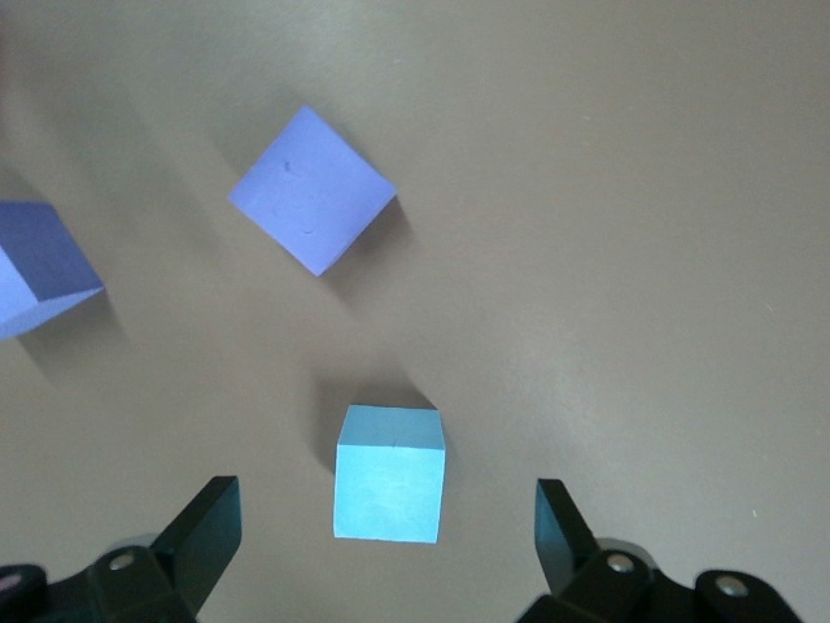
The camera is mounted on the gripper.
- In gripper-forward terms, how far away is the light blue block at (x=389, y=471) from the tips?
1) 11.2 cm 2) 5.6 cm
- 1
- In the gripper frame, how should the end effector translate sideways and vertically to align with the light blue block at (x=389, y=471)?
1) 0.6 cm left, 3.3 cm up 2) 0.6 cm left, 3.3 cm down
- 2
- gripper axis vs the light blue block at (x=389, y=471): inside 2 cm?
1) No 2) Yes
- 1
